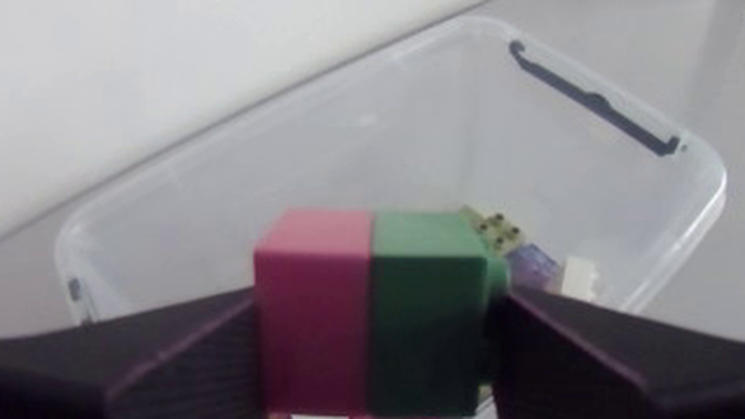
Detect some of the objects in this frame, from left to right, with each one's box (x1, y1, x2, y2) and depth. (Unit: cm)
- pink toy brick: [253, 211, 372, 414]; 8.8 cm
- olive green toy brick: [368, 213, 506, 417]; 8.8 cm

